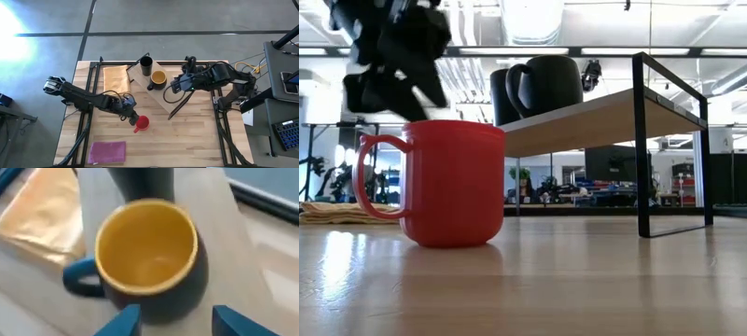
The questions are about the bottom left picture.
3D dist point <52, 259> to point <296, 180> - 1421 millimeters
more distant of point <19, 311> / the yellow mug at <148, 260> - Point <19, 311>
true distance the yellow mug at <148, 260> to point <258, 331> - 235 millimeters
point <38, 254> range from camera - 562 millimeters
